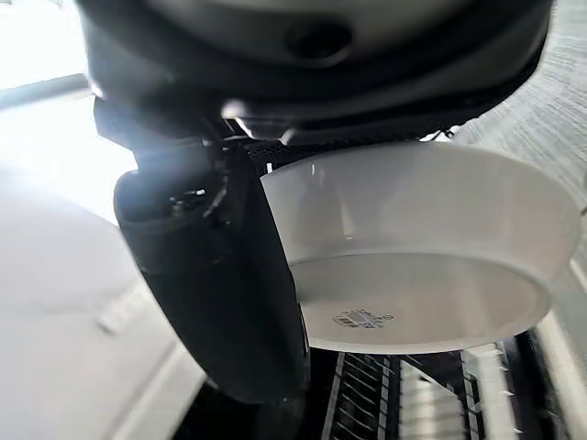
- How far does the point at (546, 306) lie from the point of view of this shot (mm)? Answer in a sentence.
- Measured from the camera, the point at (546, 306) is 115mm away.
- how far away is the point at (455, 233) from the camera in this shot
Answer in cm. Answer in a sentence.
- From the viewpoint of this photo, the point at (455, 233) is 9.3cm away.
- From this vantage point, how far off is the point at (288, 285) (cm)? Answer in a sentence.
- From the viewpoint of this photo, the point at (288, 285) is 7.7cm away.
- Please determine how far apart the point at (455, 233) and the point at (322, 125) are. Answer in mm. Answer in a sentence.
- In the real scene, the point at (455, 233) and the point at (322, 125) are separated by 62mm, point to point.
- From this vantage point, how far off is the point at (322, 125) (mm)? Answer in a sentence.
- Looking through the camera, the point at (322, 125) is about 62mm away.
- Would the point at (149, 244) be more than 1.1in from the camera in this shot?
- yes
